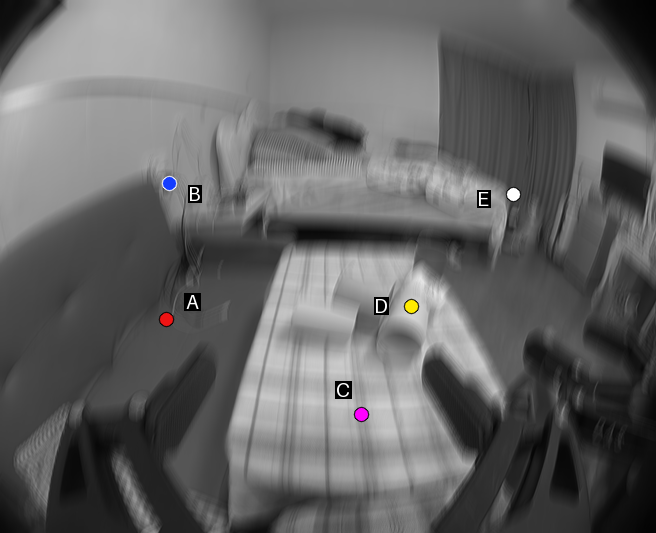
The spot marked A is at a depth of 29 inches.
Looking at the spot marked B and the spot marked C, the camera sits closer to the spot marked C.
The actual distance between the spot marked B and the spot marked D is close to 42 inches.
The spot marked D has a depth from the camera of 15 inches.
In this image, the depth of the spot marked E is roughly 106 inches.
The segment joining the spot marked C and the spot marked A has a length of 28 inches.
